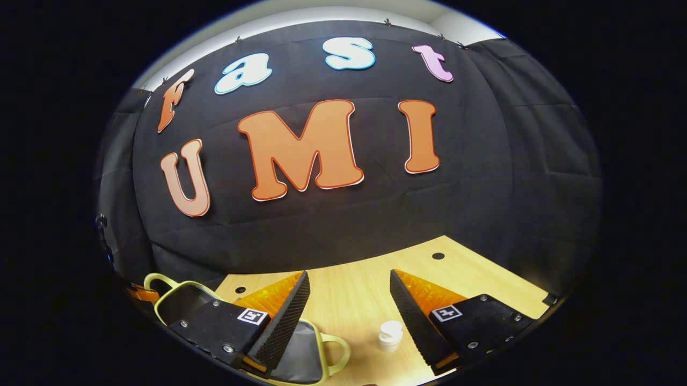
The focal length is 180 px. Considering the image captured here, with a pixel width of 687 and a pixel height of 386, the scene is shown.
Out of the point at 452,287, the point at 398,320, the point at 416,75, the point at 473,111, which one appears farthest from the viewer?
the point at 473,111

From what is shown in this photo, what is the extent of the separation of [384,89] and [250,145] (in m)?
0.468

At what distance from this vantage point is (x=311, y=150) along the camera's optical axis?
0.472 metres

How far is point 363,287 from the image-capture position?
512 millimetres

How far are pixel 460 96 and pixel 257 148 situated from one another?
0.849m

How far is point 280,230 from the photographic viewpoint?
55.0 centimetres

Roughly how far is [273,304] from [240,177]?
48.4cm

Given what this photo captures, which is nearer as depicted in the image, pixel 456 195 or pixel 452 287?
pixel 452 287

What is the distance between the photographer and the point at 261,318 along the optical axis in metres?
0.060

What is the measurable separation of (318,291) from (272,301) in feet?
1.713

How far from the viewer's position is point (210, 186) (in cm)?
43.9

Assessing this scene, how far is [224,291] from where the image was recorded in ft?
1.594

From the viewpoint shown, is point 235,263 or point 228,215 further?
point 235,263

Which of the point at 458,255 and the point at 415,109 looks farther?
the point at 458,255

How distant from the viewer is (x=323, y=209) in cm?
55.1

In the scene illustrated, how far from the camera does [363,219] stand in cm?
59.5

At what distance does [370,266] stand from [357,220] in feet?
0.764

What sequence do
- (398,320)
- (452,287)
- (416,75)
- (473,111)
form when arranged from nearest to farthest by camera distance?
1. (398,320)
2. (452,287)
3. (416,75)
4. (473,111)

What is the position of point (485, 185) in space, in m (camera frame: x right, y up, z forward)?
(0.652, 0.067, 0.594)

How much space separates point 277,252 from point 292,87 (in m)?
0.642

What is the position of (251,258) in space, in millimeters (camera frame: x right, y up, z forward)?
(-360, -270, 568)

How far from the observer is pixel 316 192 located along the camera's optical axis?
523 millimetres

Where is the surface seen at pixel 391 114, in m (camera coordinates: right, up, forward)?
(0.154, 0.308, 0.484)
